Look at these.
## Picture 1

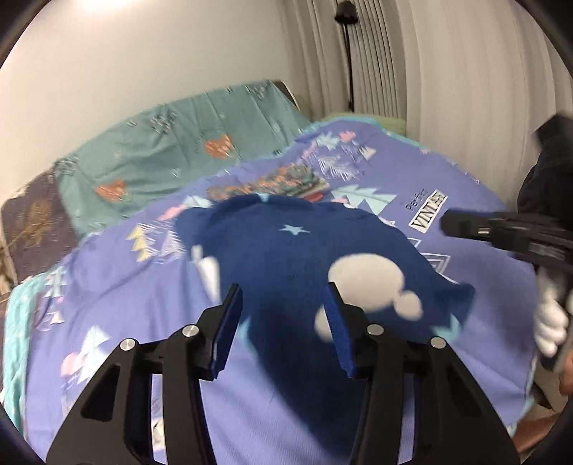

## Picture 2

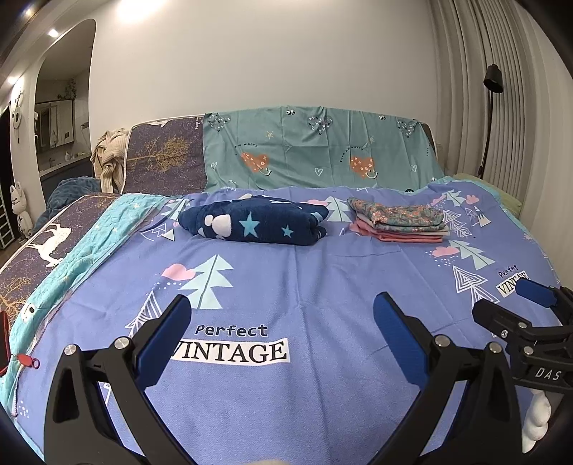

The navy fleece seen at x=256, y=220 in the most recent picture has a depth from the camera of 49.9cm.
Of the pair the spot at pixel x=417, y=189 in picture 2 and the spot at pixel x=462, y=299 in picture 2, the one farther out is the spot at pixel x=417, y=189 in picture 2.
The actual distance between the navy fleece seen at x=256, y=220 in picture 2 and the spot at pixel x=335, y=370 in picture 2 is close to 36.0cm.
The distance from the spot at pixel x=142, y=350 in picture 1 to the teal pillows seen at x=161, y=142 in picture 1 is 109.3cm.
